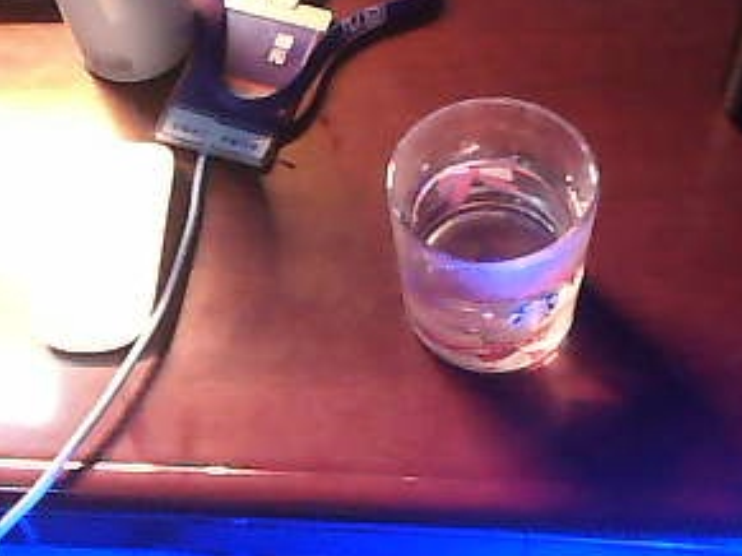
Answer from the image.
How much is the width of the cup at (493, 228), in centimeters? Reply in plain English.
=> To fit around the cup at (493, 228), the fingers should spread 7.4 cm.
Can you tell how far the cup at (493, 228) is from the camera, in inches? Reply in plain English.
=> Seen from the camera, the cup at (493, 228) lies at a depth of 18.4 in.
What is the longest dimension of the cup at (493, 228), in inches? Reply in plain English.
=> The span of the cup at (493, 228) along its longest direction is 4.5 in.
